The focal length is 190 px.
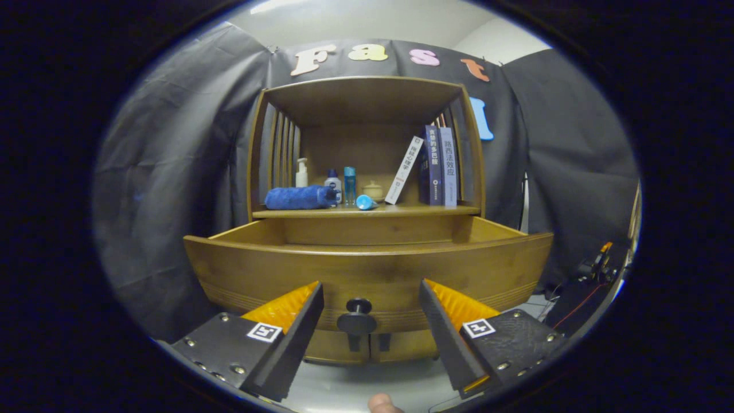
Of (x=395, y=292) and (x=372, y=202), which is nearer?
(x=395, y=292)

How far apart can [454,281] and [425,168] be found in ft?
1.558

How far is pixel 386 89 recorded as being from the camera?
418 mm

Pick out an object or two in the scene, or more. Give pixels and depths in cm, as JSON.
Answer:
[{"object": "white pump bottle", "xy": [301, 173], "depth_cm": 61.5}, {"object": "small lidded jar", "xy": [373, 189], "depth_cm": 63.3}, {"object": "rolled blue towel", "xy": [299, 197], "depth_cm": 42.9}, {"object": "countertop", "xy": [367, 210], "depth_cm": 39.3}]

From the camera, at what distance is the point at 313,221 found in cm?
49.4

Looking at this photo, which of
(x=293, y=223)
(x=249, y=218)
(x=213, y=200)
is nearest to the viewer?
(x=249, y=218)

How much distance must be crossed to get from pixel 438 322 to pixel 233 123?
106.6 centimetres

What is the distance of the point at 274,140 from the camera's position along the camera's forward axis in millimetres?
468

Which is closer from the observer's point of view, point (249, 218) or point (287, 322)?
point (287, 322)

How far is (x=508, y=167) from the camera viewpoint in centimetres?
80.7

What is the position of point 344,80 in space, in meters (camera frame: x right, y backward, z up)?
(-0.068, -0.360, 0.394)

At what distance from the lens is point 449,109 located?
1.584 feet

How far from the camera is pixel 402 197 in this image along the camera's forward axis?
70.8cm

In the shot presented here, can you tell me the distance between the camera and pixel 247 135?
0.688m

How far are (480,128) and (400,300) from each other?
102.1cm

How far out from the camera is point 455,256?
0.154m

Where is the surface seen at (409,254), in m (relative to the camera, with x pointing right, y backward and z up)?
(0.032, -0.154, -0.040)

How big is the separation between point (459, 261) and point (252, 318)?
17.0 centimetres
